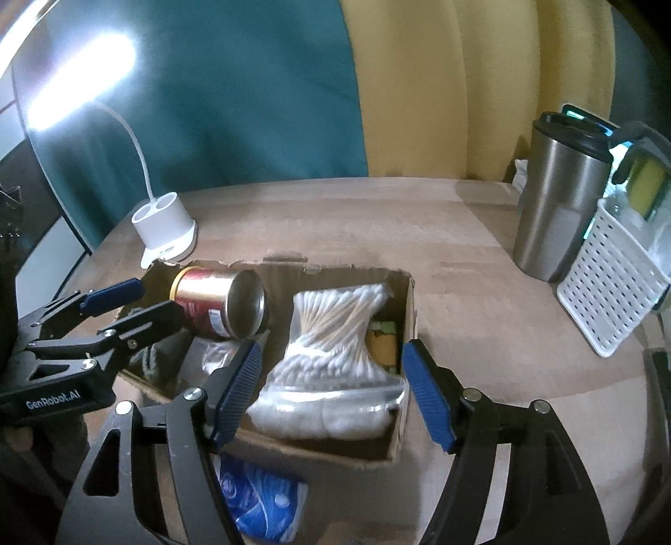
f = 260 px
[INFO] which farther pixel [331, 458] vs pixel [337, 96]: pixel [337, 96]
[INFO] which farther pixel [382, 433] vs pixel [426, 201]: pixel [426, 201]
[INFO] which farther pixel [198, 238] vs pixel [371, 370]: pixel [198, 238]
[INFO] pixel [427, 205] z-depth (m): 0.336
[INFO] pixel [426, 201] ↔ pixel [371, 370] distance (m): 0.285
